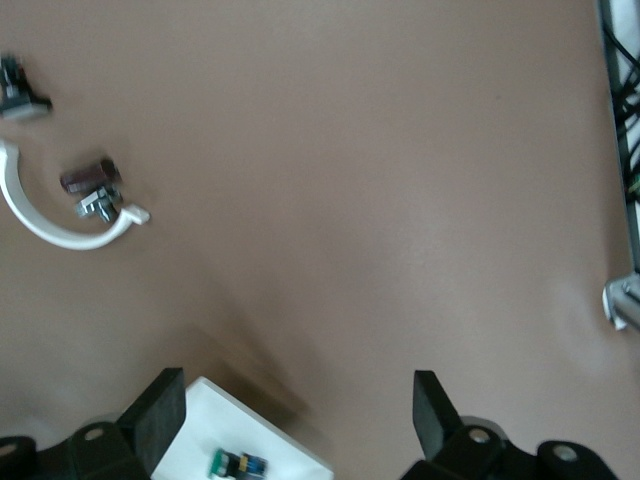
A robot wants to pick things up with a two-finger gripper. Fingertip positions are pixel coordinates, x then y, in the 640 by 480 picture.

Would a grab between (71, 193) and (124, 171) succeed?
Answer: Yes

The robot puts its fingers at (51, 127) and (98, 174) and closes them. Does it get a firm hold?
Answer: No

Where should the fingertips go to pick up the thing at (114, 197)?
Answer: [[74, 212], [122, 174]]

